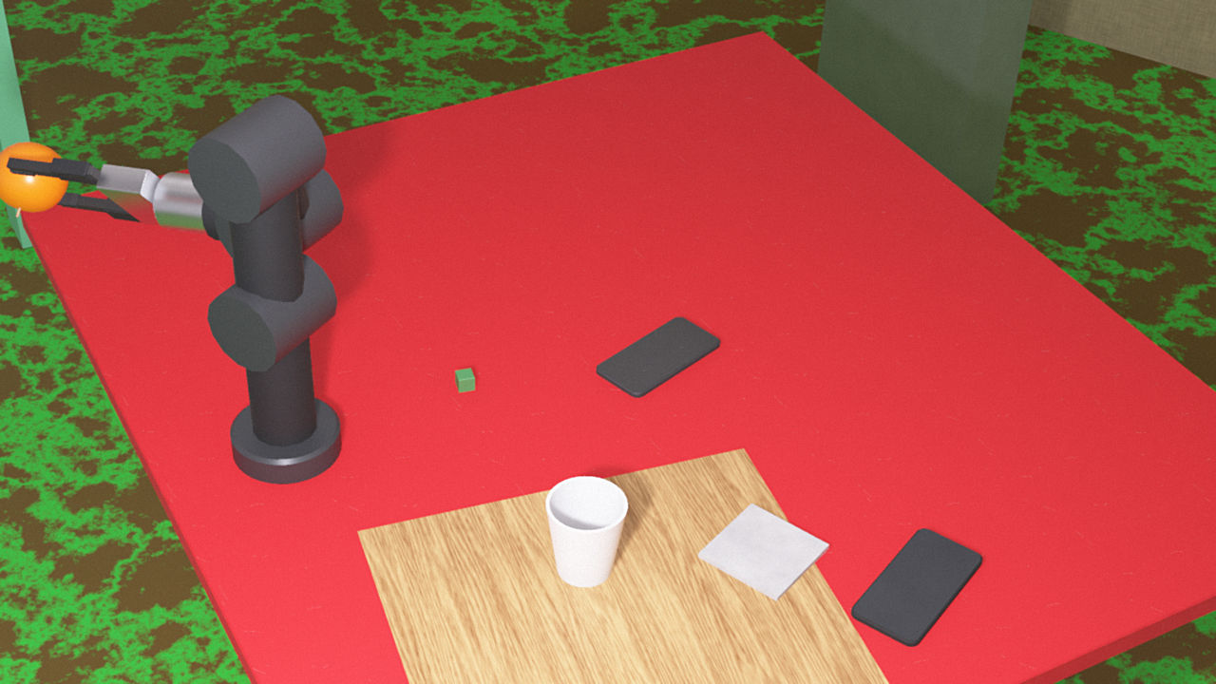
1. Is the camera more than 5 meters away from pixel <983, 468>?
No
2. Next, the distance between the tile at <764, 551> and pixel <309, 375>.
~0.50 meters
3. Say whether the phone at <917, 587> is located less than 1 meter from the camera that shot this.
No
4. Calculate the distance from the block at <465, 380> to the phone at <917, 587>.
~0.55 meters
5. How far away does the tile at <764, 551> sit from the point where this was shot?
~1.77 meters
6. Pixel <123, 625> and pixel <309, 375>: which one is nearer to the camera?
Pixel <309, 375>
